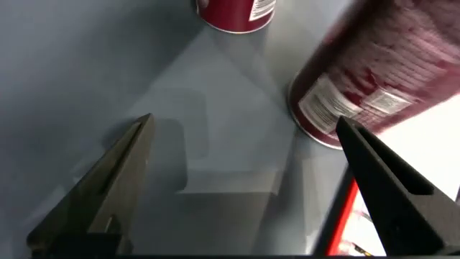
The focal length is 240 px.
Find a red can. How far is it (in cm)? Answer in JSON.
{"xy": [237, 16], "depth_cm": 16.3}
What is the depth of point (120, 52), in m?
0.166
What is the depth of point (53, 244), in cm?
6.0
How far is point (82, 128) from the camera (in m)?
0.143
